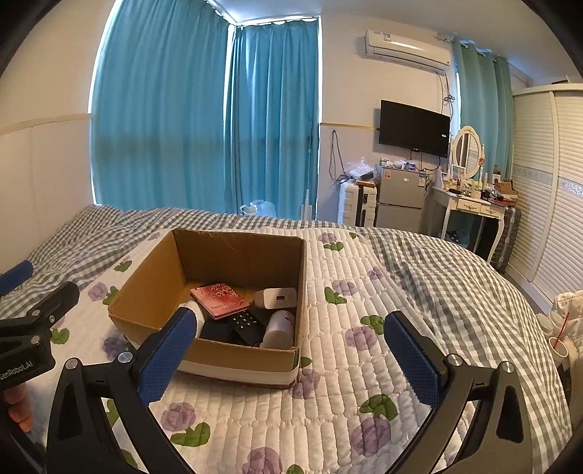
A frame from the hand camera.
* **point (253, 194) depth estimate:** 2.33 metres.
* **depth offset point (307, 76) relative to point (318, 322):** 1.45 metres.
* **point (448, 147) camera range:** 1.63 metres.
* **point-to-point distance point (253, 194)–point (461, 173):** 2.16 metres.
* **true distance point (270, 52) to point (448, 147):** 2.03 metres.
